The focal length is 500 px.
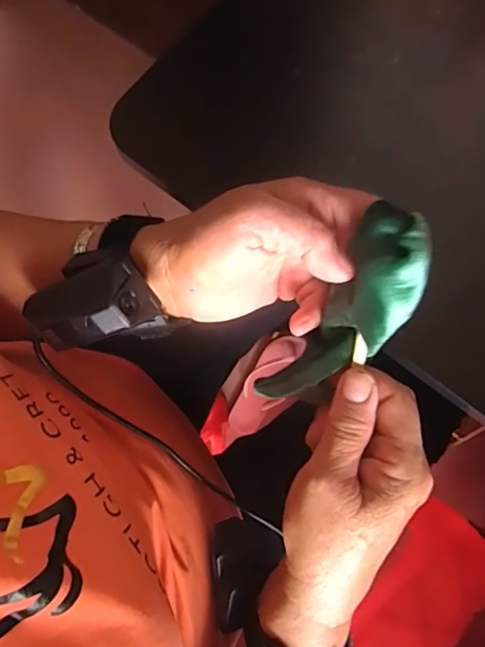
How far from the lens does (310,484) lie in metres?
0.244

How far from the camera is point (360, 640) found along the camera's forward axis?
1.804 feet

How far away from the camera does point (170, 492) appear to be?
0.327 metres

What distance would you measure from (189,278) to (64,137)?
1.141m

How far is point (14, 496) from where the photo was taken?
21.0 cm

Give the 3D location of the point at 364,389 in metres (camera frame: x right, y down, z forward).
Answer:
(0.062, 0.033, 0.253)

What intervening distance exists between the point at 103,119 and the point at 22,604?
4.028 feet

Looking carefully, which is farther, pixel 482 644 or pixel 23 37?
pixel 23 37

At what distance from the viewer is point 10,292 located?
0.289 m

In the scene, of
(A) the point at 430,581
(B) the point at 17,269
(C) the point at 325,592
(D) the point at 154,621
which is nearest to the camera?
(D) the point at 154,621

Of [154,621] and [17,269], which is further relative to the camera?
[17,269]

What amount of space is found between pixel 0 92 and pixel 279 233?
1278mm

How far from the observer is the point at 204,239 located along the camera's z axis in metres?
0.233

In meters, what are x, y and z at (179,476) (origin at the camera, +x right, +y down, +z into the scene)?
(-0.042, 0.103, 0.339)

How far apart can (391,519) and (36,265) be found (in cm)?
22.9

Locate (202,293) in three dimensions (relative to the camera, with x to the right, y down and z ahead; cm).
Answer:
(-2.1, -1.5, 25.7)

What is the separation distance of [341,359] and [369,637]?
17.47 inches

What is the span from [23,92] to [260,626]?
132.1cm

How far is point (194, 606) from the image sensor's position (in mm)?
309

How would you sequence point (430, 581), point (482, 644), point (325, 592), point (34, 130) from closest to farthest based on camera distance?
point (325, 592) < point (482, 644) < point (430, 581) < point (34, 130)

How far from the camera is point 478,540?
22.80 inches

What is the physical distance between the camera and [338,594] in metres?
0.247

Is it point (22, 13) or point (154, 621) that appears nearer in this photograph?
point (154, 621)
